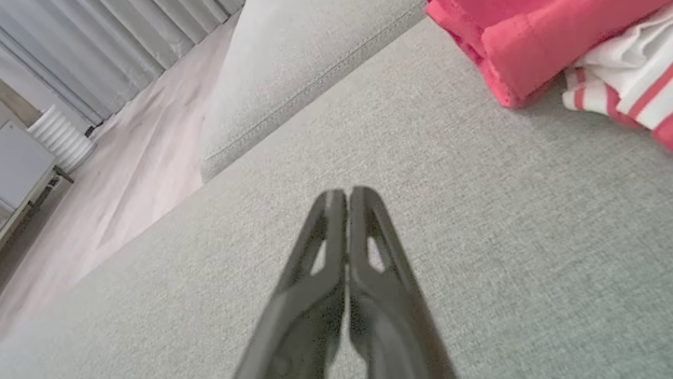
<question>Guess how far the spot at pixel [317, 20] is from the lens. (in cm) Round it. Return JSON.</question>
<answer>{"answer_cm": 68}</answer>
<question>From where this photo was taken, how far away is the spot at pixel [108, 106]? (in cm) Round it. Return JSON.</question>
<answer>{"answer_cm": 399}</answer>
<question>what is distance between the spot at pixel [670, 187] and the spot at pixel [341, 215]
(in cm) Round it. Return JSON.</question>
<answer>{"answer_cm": 14}</answer>
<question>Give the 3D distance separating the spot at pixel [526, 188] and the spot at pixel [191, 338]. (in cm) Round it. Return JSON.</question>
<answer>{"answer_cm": 19}</answer>
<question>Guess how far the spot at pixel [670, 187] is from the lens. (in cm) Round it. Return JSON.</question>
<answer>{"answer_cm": 18}</answer>
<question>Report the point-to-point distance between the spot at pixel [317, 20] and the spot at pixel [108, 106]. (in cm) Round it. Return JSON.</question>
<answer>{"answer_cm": 374}</answer>
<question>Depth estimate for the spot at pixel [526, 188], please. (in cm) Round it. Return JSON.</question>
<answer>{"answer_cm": 21}</answer>
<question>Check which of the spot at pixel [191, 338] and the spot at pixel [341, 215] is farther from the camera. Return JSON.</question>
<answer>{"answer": "spot at pixel [191, 338]"}</answer>
